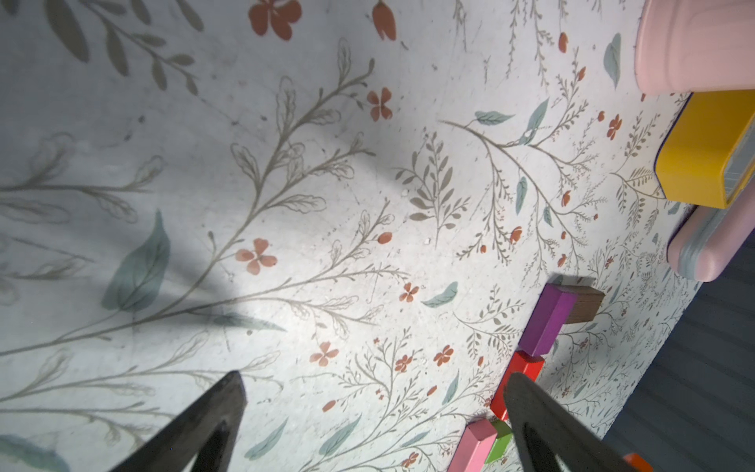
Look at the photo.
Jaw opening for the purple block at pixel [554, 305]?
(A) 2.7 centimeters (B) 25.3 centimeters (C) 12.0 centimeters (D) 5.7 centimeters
A
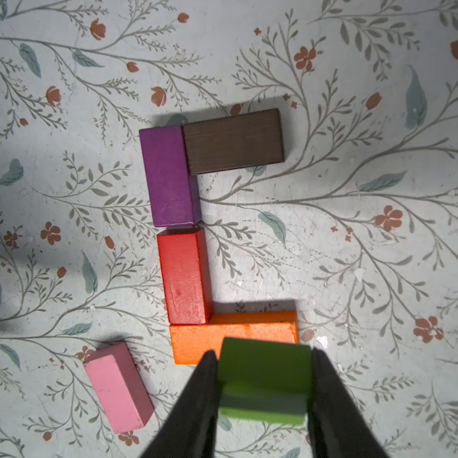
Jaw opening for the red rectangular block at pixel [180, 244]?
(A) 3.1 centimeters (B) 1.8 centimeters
A
